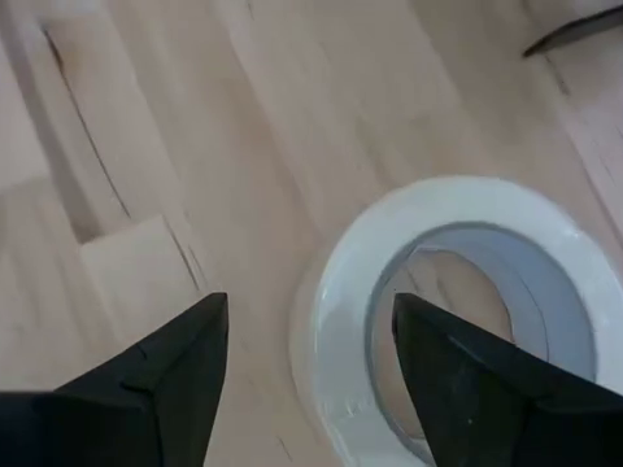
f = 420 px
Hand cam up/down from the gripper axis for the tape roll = up
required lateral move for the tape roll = right
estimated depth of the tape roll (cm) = 14.0
